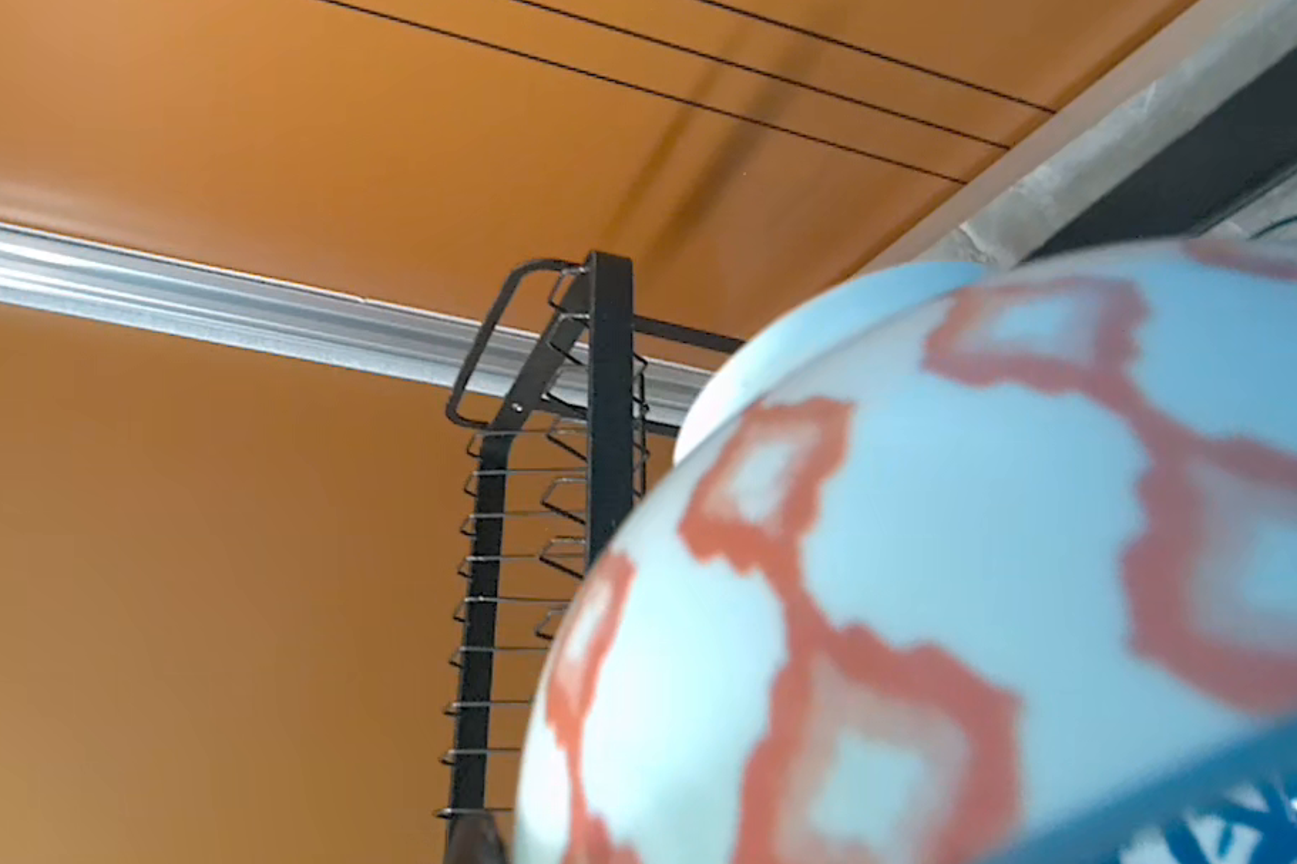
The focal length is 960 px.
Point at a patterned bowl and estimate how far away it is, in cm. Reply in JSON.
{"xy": [1138, 528], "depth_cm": 5.2}
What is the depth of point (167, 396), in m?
0.76
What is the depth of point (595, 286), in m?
0.39
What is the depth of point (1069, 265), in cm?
7.3
